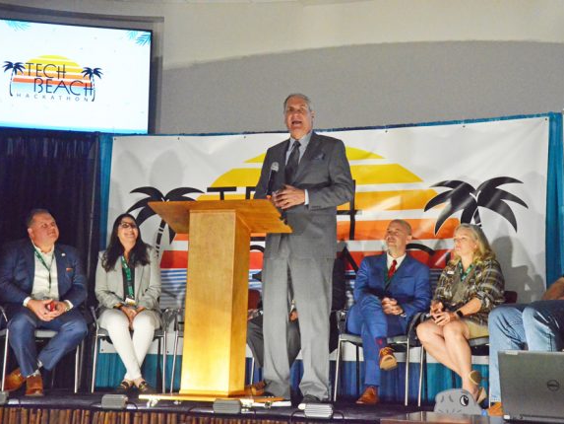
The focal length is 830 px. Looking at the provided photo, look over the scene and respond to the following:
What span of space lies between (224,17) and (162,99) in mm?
865

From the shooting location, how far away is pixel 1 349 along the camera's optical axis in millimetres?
6277

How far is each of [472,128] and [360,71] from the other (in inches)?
46.8

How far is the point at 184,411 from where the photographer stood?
3998 millimetres

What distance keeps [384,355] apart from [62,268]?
2.34 metres

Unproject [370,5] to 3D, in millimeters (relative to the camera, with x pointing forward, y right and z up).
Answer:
(6663, 716, 1666)

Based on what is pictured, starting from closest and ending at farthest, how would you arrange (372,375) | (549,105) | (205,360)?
(205,360) → (372,375) → (549,105)

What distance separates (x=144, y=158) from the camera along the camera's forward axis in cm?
657

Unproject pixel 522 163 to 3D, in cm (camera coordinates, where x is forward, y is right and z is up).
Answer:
(566, 165, 33)

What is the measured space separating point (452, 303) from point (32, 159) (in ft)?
11.3

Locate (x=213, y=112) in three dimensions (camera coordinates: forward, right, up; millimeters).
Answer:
(6898, -575, 825)

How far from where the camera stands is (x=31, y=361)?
17.3 ft

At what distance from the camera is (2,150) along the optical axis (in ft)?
21.3

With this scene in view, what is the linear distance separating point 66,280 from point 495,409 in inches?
123

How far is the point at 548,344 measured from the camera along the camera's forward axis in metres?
3.95

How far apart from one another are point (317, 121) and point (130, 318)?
222cm

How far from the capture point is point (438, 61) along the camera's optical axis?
21.0 ft

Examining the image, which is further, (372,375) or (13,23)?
(13,23)

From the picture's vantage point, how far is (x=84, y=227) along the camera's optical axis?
6.53 metres

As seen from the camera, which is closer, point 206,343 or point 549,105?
point 206,343

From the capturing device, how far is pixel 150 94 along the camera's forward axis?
6.85 meters

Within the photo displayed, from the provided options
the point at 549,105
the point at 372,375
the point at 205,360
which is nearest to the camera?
the point at 205,360

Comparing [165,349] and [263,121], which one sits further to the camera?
[263,121]
